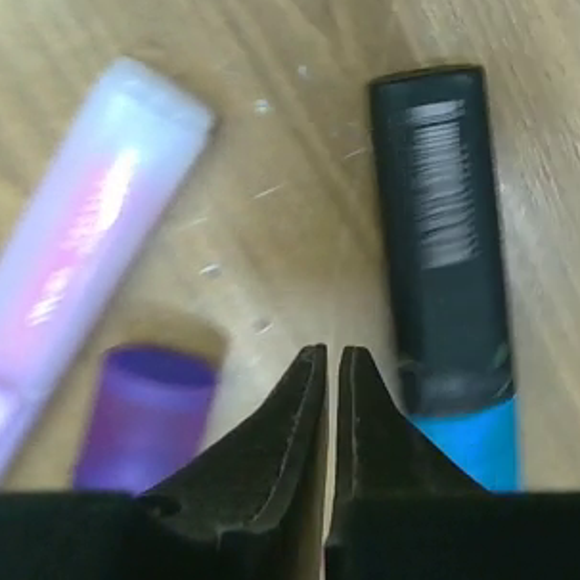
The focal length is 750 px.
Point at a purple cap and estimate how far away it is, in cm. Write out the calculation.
Position in the image: (154, 395)
Endpoints: (94, 411), (199, 439)
Size in the image = sqrt((199 - 94)^2 + (439 - 411)^2) = 109 px
Real size: about 2.4 cm
Distance from the camera = focal length * real size / size in the image = 750 * 2.4 / 109 = 16.5 cm
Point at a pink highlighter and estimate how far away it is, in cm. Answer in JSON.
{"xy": [140, 131], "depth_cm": 14.4}
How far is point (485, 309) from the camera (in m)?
0.149
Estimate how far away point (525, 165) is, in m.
0.162
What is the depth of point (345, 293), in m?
0.171
